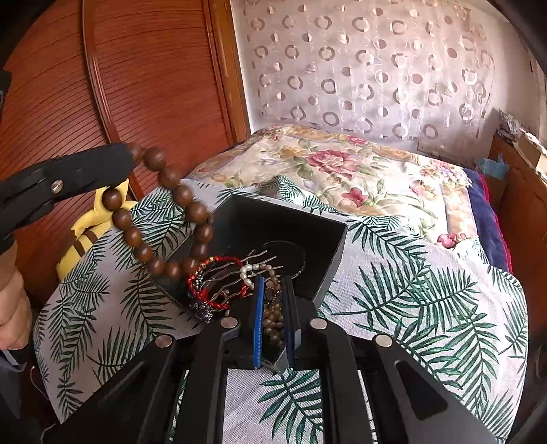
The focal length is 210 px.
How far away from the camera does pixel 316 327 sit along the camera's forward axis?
7.5cm

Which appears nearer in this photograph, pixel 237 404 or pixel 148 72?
pixel 237 404

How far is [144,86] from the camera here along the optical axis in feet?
2.048

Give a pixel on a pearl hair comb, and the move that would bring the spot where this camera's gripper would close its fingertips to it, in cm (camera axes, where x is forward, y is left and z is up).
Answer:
(246, 273), offset (5.2, 2.4, -0.1)

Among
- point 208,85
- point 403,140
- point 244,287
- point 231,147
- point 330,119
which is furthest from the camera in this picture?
point 330,119

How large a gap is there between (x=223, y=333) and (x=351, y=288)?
15.3 centimetres

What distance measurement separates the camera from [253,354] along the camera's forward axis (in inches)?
2.62

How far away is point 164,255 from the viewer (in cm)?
25.3

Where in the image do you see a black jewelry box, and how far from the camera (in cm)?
[328, 270], 14.3 cm

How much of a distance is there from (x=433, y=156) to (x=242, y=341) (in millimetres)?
2093

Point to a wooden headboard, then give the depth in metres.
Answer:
[137, 85], 0.595 metres

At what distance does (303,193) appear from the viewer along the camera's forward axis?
0.728m

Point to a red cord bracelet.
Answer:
[212, 277]

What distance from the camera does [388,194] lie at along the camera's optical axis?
73.7 centimetres

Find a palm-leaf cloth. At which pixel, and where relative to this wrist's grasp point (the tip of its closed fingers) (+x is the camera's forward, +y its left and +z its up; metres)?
(410,290), offset (0.044, -0.139, -0.024)

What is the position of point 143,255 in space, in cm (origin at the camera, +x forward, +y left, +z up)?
(10.7, 7.6, -1.5)

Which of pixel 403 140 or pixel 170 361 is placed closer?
pixel 170 361

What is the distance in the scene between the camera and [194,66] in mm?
796

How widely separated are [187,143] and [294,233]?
39.82 inches

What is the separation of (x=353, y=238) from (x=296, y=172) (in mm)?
716

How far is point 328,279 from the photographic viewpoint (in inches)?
6.15

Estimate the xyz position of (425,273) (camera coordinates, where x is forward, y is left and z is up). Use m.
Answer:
(0.182, -0.167, -0.047)
